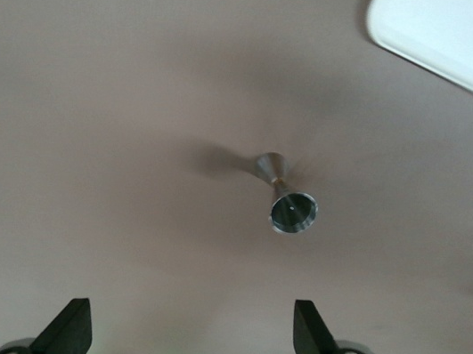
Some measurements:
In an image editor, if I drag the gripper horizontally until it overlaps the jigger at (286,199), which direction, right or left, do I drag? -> right
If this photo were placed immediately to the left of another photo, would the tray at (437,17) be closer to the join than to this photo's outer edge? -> yes
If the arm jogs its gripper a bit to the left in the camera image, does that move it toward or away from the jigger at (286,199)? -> away from
